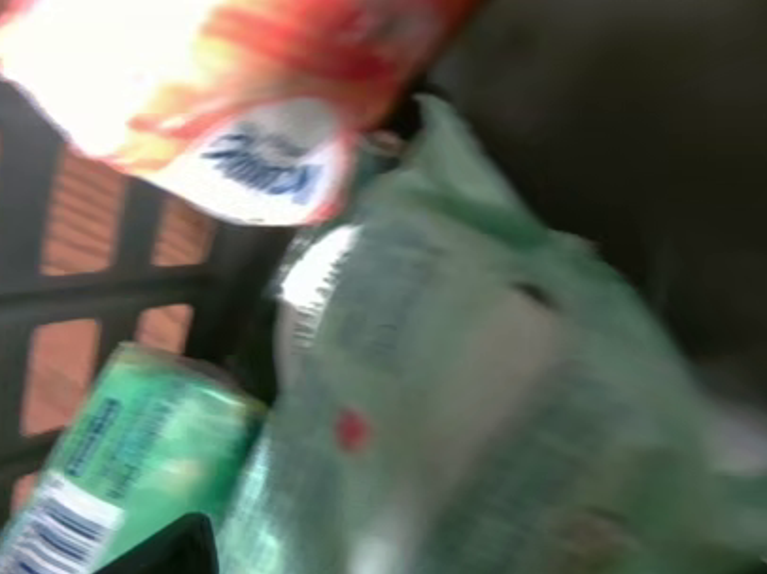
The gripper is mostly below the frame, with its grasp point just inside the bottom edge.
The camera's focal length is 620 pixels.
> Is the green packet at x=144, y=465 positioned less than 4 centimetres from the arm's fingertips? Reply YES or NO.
NO
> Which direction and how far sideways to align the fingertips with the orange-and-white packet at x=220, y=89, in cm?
The lateral shift required before the jaws line up with the orange-and-white packet at x=220, y=89 is 3.1 centimetres to the left.
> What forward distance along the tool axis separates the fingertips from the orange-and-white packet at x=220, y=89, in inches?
Along the tool axis, the orange-and-white packet at x=220, y=89 sits beyond the tool tip by 1.1 inches.
